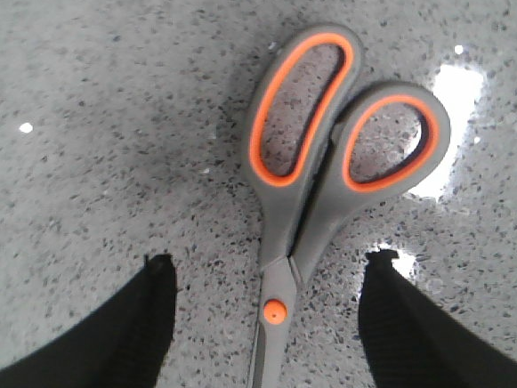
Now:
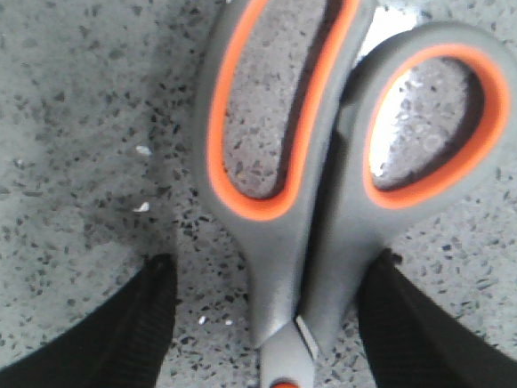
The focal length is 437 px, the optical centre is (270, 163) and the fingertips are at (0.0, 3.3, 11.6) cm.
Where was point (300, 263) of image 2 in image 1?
[297, 220]
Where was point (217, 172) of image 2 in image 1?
[254, 152]
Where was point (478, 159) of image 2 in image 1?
[417, 167]
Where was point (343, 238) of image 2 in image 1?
[326, 206]
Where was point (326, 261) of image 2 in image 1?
[313, 219]
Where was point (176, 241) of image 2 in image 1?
[222, 196]
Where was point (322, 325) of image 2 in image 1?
[306, 264]
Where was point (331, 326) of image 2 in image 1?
[312, 266]
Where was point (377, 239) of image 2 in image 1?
[348, 211]
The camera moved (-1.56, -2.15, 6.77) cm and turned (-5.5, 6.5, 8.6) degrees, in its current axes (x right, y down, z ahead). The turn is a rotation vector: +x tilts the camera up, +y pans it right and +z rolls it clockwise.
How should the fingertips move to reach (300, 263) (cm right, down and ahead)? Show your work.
In image 1: (297, 220)
Lens distortion: small
Corrected for the turn = (297, 220) rotated by (5.5, -6.5, -8.6) degrees = (253, 177)
Shift in y = 177 − 263 = -86 px
Pixels from centre = 177 − 163 = 14 px
Depth = (focal length × move down − pixels from centre × move ahead) ÷ shift = (437 × (-2.15) − 14 × 6.77) ÷ (-86) = (-939.55 − 94.78) ÷ (-86) = -1034.33 ÷ (-86) = 12.0 cm
Right of the camera = (x − centre x) × depth ÷ focal length = (300 − 270) × 12.0 ÷ 437 = 0.8 cm
Down from the camera = (y − centre y) × depth ÷ focal length = (263 − 163) × 12.0 ÷ 437 = 2.7 cm
Offset = (right, down, depth) − fingertips = (0.8, 2.7, 12.0) − (0.0, 3.3, 11.6) = (0.8, -0.6, 0.4) cm
Would the fingertips close on that exact spot? maybe
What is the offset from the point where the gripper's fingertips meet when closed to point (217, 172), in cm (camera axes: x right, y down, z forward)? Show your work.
In image 1: (254, 152)
Lens distortion: small
Corrected for the turn = (254, 152) rotated by (5.5, -6.5, -8.6) degrees = (199, 116)
Shift in y = 116 − 172 = -56 px
Pixels from centre = 116 − 163 = -47 px
Depth = (focal length × move down − pixels from centre × move ahead) ÷ shift = (437 × (-2.15) − (-47) × 6.77) ÷ (-56) = (-939.55 − (-318.19)) ÷ (-56) = -621.36 ÷ (-56) = 11.1 cm
Right of the camera = (x − centre x) × depth ÷ focal length = (217 − 270) × 11.1 ÷ 437 = -1.3 cm
Down from the camera = (y − centre y) × depth ÷ focal length = (172 − 163) × 11.1 ÷ 437 = 0.2 cm
Offset = (right, down, depth) − fingertips = (-1.3, 0.2, 11.1) − (0.0, 3.3, 11.6) = (-1.3, -3.1, -0.5) cm
Would the fingertips close on that exact spot? no
